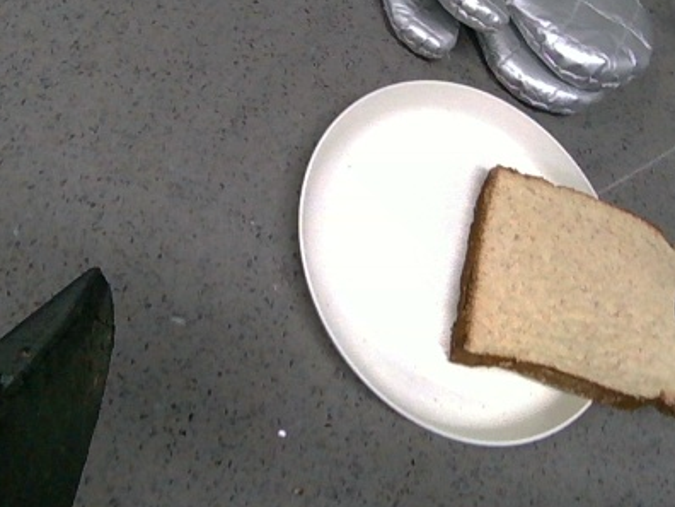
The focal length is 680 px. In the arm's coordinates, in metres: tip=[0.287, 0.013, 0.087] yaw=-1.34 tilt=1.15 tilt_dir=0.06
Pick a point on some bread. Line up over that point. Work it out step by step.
Bread: pixel (570, 280)
Going straight down, the gripper lands at: (154, 485)
Error right in the picture ≈ 0.191 m
Error up in the picture ≈ 0.105 m
Picture right, in the arm's axes = (cos(yaw), sin(yaw)) = (cos(-1.34), sin(-1.34)) = (0.229, -0.973)
Picture up, in the arm's axes = (-sin(yaw), cos(yaw)) = (0.973, 0.229)
Move = error right × picture right + error up × picture up = 0.191 × (0.229, -0.973) + 0.105 × (0.973, 0.229) = (0.146, -0.162) m
Target = tip + move = (0.287, 0.013) + (0.146, -0.162) = (0.433, -0.149) m
Distance to move = √(0.146² + (-0.162)²) = 0.218 m
Lined up before the move (within 0.02 m)? 0.218 ≥ 0.02, so no
